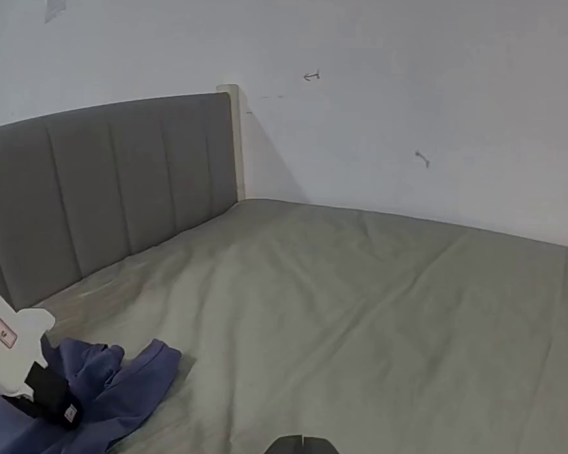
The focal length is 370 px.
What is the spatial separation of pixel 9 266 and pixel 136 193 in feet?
1.135

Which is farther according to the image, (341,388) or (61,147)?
(61,147)

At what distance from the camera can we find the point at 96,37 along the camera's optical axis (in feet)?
4.548

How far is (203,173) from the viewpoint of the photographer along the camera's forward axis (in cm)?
104.7

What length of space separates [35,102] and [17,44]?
454mm

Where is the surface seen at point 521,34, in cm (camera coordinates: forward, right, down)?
(73.4, 58.0, -51.4)

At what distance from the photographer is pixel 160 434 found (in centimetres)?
33.4

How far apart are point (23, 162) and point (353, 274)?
65.6 centimetres

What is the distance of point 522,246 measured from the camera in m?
0.788

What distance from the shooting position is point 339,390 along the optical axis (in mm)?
390

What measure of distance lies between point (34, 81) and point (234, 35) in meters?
1.387

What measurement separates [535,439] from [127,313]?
0.608m

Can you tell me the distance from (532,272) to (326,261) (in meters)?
0.440

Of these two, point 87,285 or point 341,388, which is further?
point 87,285

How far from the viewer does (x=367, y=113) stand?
3.279ft

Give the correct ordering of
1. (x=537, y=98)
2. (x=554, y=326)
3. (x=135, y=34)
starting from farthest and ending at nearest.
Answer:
(x=135, y=34) > (x=537, y=98) > (x=554, y=326)

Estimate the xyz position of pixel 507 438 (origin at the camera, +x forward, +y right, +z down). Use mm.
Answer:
(294, 236, 213)

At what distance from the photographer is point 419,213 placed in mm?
1010

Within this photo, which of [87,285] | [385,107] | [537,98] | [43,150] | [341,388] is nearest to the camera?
[341,388]

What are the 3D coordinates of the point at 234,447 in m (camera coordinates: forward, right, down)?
(0.318, -0.052, 0.216)

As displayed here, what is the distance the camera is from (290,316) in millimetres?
544

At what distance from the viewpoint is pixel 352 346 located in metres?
0.467

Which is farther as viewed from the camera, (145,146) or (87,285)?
(145,146)
